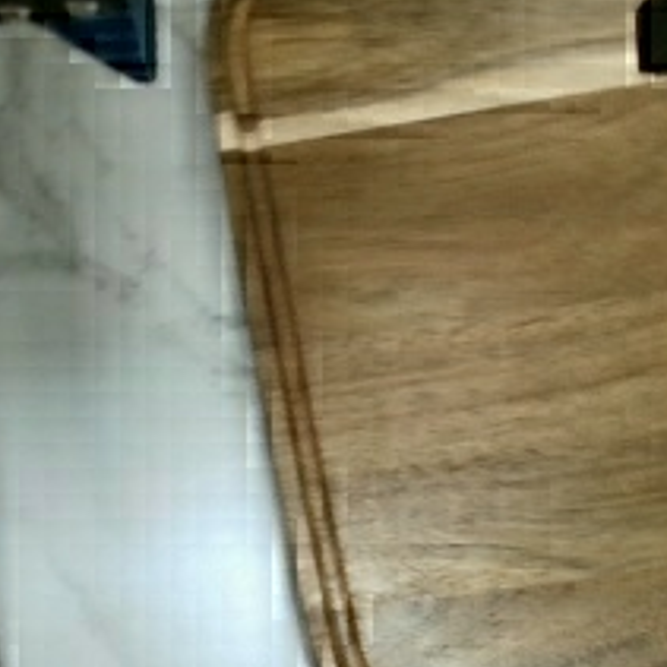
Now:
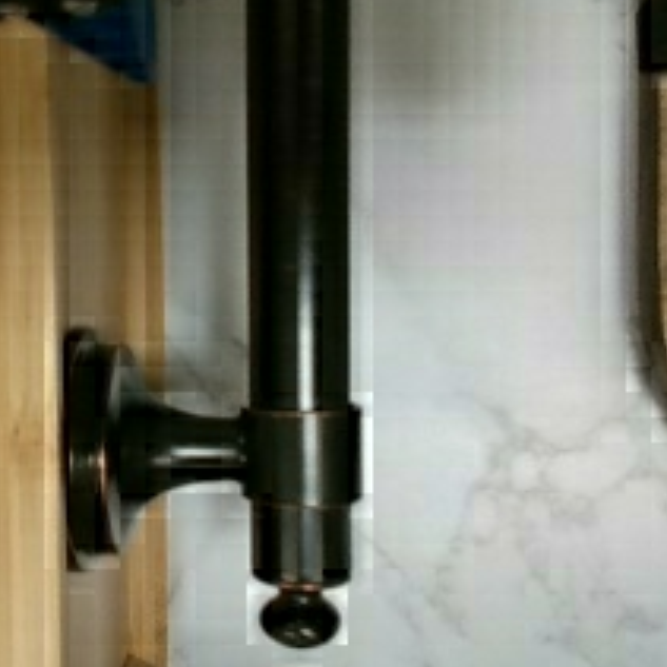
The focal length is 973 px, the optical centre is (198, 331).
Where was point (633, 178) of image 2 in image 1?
[281, 533]
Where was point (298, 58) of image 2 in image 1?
out of view
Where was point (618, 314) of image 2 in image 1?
[292, 650]
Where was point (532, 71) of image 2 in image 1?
[188, 456]
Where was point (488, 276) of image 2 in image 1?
[182, 633]
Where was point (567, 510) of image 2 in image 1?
out of view
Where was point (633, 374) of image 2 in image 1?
out of view
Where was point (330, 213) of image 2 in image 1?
out of view
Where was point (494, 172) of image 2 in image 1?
[172, 543]
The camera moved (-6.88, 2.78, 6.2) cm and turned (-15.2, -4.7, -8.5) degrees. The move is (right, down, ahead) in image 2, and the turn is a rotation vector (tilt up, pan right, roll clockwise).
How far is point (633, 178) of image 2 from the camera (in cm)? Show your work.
Same point in image 1: (281, 533)
Lens distortion: small
With the camera's turn undone = (281, 533) rotated by (15.2, 4.7, 8.5) degrees = (348, 289)
Disparity in x = 348 − 633 = -285 px
Pixels from centre = 348 − 198 = 150 px
Depth = (focal length × move right − pixels from centre × move ahead) ÷ disparity = (973 × (-6.88) − 150 × 6.2) ÷ (-285) = (-6694.24 − 930) ÷ (-285) = -7624.24 ÷ (-285) = 26.8 cm
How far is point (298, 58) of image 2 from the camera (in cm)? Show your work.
Same point in image 1: out of view, so can't triangulate
Estimated depth ≈ 19.2 cm
